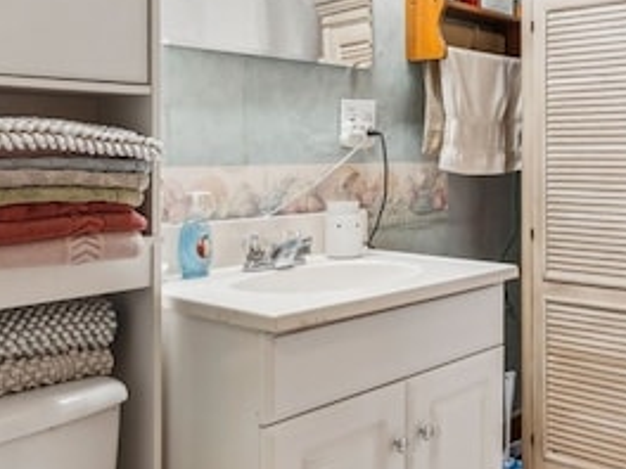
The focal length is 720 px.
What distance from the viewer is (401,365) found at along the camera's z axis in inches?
58.4

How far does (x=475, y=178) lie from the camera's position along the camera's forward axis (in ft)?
8.23

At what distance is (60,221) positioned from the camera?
122cm

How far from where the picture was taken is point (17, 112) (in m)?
1.40

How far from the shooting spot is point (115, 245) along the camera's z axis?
1.29 m

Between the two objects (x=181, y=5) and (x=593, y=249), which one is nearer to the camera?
(x=181, y=5)

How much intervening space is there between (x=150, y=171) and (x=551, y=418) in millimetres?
1479

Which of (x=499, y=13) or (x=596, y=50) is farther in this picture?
(x=499, y=13)

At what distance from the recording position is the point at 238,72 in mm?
1816

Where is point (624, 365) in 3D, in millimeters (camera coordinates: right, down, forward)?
(889, 384, 1972)

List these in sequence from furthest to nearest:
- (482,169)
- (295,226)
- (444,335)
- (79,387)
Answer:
1. (482,169)
2. (295,226)
3. (444,335)
4. (79,387)

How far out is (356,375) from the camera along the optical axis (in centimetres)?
140

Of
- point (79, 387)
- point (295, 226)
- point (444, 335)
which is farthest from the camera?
point (295, 226)

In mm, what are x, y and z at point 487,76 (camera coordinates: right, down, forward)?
(577, -525, 2303)

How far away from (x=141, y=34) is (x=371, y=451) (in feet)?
2.86

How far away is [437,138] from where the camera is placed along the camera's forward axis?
226cm

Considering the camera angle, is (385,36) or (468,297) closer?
(468,297)

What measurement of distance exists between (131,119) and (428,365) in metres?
0.76

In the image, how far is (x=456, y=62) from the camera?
2.21 metres

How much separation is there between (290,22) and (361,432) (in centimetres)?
105

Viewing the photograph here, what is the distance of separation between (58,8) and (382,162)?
116 centimetres

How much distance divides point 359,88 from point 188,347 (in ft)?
3.23

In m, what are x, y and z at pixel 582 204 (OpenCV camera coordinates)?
(0.79, -0.08, 2.03)
